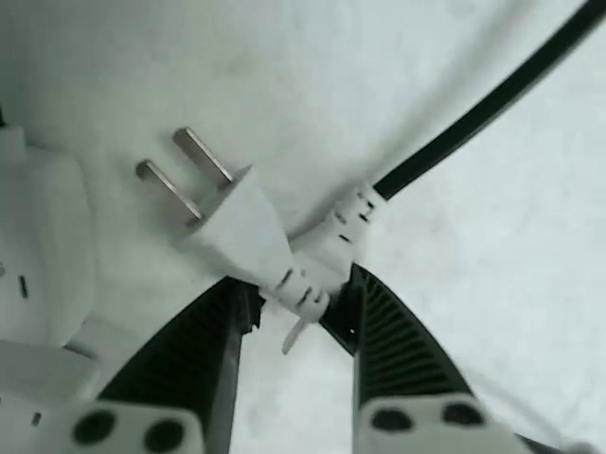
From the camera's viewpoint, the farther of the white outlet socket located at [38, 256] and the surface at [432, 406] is the white outlet socket located at [38, 256].
